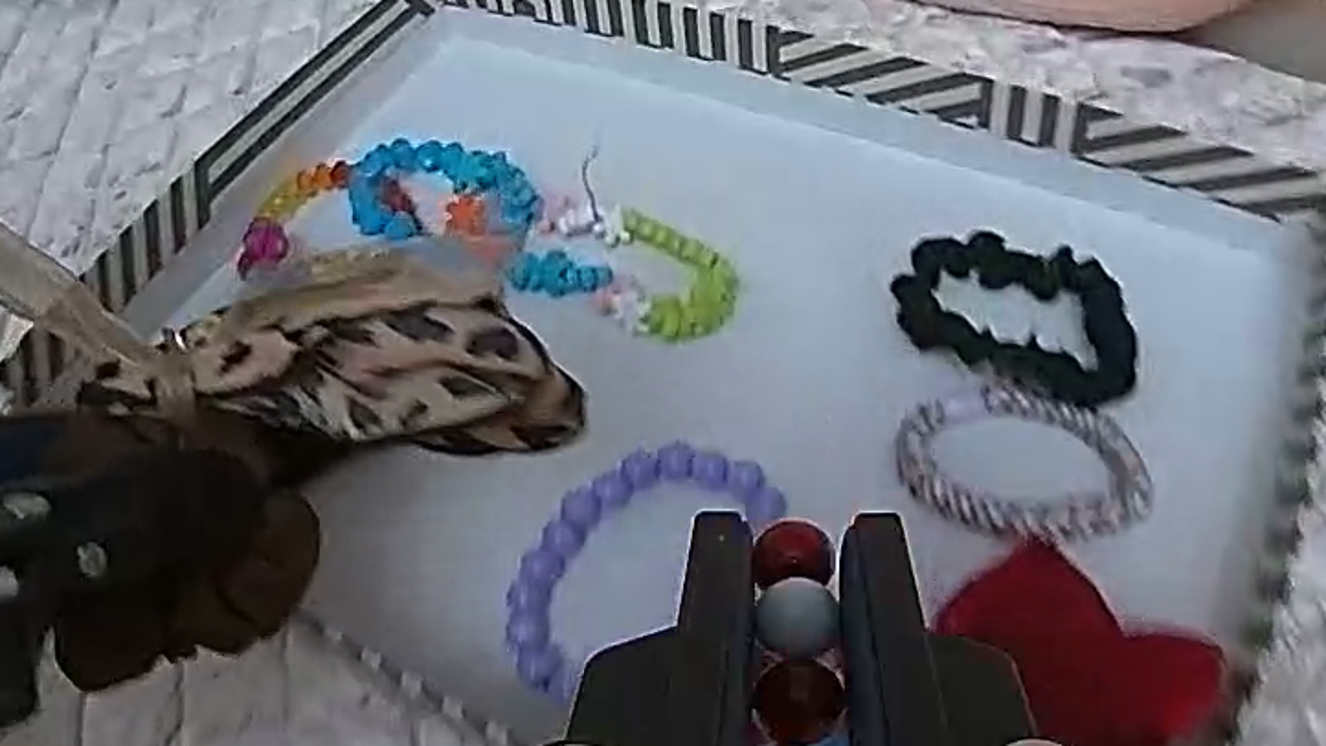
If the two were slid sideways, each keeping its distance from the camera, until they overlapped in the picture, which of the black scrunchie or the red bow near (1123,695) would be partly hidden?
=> the black scrunchie
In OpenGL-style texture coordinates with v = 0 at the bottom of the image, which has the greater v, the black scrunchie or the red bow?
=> the black scrunchie
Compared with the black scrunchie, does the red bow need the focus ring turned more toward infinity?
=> no
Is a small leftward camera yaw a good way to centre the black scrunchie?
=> no
